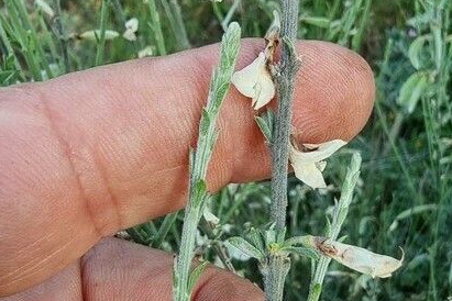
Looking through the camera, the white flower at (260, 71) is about 7in away.
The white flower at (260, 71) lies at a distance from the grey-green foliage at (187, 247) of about 1in.
